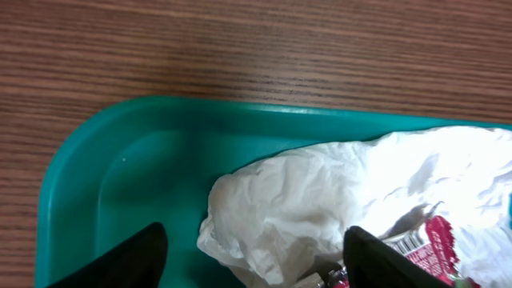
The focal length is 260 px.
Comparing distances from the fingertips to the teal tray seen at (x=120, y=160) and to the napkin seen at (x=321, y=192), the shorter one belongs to the napkin.
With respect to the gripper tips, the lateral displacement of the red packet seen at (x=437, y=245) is 8.7 centimetres to the right.
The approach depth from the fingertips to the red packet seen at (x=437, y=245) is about 1.9 centimetres.
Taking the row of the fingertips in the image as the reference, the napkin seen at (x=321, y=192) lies above it.
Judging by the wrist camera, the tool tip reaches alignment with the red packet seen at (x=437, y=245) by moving down.
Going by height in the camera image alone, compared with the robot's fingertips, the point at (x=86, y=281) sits lower.
